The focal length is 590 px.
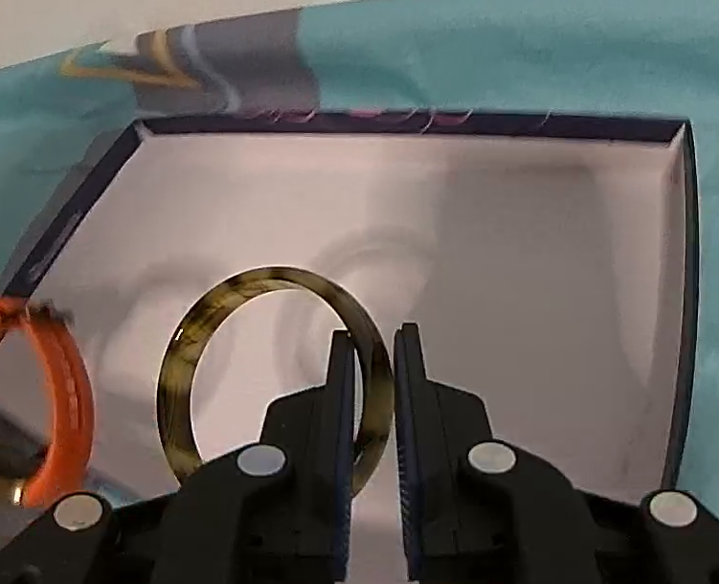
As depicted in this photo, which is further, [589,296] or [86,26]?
[86,26]

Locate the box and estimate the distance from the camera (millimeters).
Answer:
(461, 211), 243 millimeters

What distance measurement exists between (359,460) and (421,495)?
0.048 m

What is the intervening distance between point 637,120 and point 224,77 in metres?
0.268

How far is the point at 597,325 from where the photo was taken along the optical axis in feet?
0.638

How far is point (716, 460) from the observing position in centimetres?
15.5

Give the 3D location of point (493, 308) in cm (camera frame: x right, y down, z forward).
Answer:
(4.9, 0.7, 21.3)

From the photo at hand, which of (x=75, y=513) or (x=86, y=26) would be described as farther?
(x=86, y=26)

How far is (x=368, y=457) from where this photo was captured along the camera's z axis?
128 mm

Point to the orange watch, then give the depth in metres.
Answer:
[20, 402], 0.236 metres

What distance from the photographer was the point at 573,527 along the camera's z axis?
69 millimetres

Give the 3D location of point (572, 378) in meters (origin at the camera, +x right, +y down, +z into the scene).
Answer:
(0.071, 0.031, 0.188)

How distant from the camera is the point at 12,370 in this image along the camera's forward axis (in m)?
0.254

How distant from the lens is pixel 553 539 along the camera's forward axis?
67 millimetres

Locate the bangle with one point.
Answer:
[269,384]

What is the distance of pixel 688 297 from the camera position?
0.539ft

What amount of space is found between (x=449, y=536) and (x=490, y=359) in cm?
13.3

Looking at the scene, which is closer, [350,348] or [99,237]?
[350,348]

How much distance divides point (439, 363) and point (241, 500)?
139mm

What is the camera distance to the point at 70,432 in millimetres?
144
